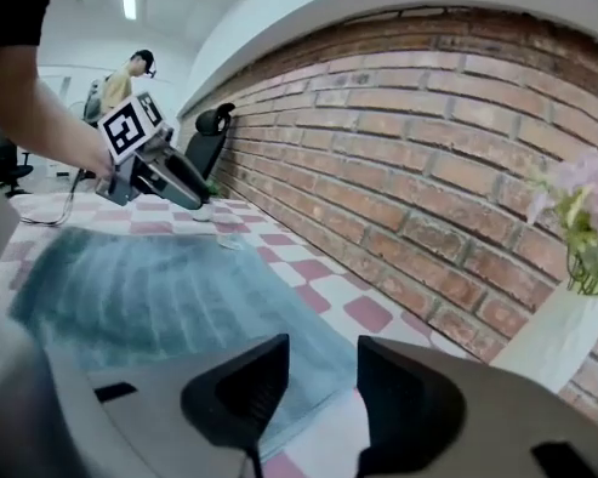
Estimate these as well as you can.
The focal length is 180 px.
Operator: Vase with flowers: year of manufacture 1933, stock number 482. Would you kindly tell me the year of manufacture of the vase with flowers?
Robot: 1933
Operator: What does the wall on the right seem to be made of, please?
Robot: It seems to be made of bricks.
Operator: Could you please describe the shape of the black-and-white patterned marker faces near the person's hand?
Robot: The marker faces look square.
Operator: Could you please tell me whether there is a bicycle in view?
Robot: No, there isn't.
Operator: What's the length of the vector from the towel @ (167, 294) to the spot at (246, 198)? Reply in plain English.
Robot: The vector from the towel @ (167, 294) to the spot at (246, 198) has a length of 0.608m.
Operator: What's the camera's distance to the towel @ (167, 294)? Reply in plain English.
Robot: The towel @ (167, 294) lies at roughly 0.197m from the camera.
